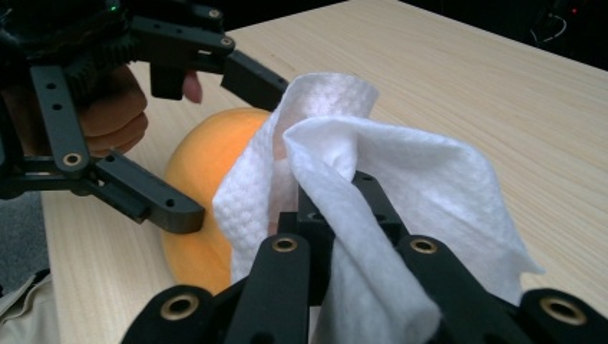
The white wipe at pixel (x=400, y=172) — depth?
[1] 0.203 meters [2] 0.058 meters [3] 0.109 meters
3
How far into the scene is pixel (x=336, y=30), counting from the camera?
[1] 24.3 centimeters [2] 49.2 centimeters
2
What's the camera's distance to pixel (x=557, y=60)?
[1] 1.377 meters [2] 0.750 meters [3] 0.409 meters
3
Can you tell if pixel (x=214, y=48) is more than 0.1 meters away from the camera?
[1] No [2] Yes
2
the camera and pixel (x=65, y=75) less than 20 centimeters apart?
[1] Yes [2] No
1
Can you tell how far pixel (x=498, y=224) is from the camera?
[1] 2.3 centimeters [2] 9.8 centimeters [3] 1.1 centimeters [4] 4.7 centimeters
2
